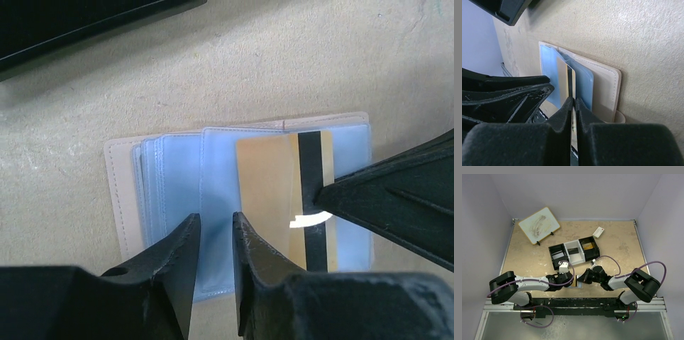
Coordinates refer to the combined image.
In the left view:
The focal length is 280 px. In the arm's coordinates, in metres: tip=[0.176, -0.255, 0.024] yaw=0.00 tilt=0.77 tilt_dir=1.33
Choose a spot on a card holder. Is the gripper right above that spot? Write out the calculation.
Card holder: pixel (212, 170)
Spot straight below the gripper: (212, 215)
Error right in the picture ≈ 0.000 m
Error up in the picture ≈ 0.025 m
Picture right, in the arm's axes = (cos(yaw), sin(yaw)) = (cos(0.00), sin(0.00)) = (1.000, 0.000)
Picture up, in the arm's axes = (-sin(yaw), cos(yaw)) = (0.000, 1.000)
Move = error right × picture right + error up × picture up = 0.000 × (1.000, 0.000) + 0.025 × (0.000, 1.000) = (0.000, 0.025) m
Target = tip + move = (0.176, -0.255) + (0.000, 0.025) = (0.176, -0.230) m
Distance to move = √(0.000² + 0.025²) = 0.025 m
Lined up (within 0.02 m)? 0.025 ≥ 0.02, so no
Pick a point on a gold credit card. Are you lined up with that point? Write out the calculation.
Gold credit card: pixel (270, 184)
Spot straight below the gripper: (212, 215)
Error right in the picture ≈ 0.033 m
Error up in the picture ≈ 0.017 m
Picture right, in the arm's axes = (cos(yaw), sin(yaw)) = (cos(0.00), sin(0.00)) = (1.000, 0.000)
Picture up, in the arm's axes = (-sin(yaw), cos(yaw)) = (0.000, 1.000)
Move = error right × picture right + error up × picture up = 0.033 × (1.000, 0.000) + 0.017 × (0.000, 1.000) = (0.033, 0.017) m
Target = tip + move = (0.176, -0.255) + (0.033, 0.017) = (0.209, -0.238) m
Distance to move = √(0.033² + 0.017²) = 0.037 m
Lined up (within 0.02 m)? 0.037 ≥ 0.02, so no
